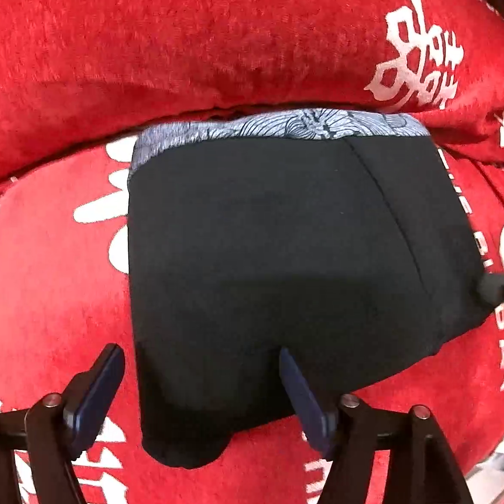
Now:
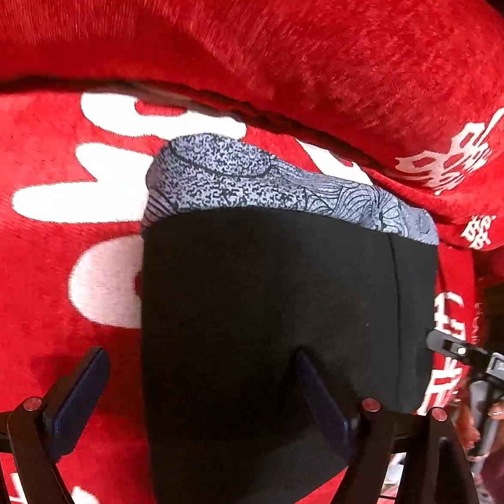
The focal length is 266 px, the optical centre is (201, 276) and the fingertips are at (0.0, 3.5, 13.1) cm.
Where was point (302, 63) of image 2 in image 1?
[210, 61]
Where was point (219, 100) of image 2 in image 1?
[194, 115]
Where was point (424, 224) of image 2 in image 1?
[396, 120]
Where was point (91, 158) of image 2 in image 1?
[117, 179]
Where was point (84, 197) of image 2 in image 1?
[116, 201]
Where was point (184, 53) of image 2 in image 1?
[141, 96]
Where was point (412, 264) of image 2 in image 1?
[389, 159]
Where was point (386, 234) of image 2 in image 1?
[340, 140]
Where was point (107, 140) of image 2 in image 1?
[126, 166]
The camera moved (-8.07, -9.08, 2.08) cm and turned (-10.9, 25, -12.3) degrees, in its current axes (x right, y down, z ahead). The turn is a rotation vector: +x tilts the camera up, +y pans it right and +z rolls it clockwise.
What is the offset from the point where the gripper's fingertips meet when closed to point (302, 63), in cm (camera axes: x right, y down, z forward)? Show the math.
In image 1: (210, 61)
Lens distortion: too large to triangulate
Depth: about 11.7 cm
Right of the camera: about 6.3 cm
Down from the camera: about -13.3 cm
Offset = (right, down, depth) - fingertips = (6.3, -13.3, 11.7) - (0.0, 3.5, 13.1) = (6.3, -16.8, -1.4) cm
Between the fingers? no
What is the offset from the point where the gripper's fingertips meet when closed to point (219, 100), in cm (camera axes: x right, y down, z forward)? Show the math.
In image 1: (194, 115)
Lens distortion: significant, but it mostly cancels in the depth
Corrected for the turn = (194, 115) rotated by (10.9, -25, 12.3) degrees = (110, 4)
Parallax in x = 110 - 219 = -109 px
Pixels from centre = 110 - 201 = -91 px
Depth = (focal length * move right - pixels from centre * move ahead) / parallax = (266 * (-8.07) - (-91) * 2.08) / (-109) = (-2146.62 - (-189.28)) / (-109) = -1957.34 / (-109) = 18.0 cm
Right of the camera: about 1.5 cm
Down from the camera: about -14.2 cm
Offset = (right, down, depth) - fingertips = (1.5, -14.2, 18.0) - (0.0, 3.5, 13.1) = (1.5, -17.7, 4.9) cm
Between the fingers? no
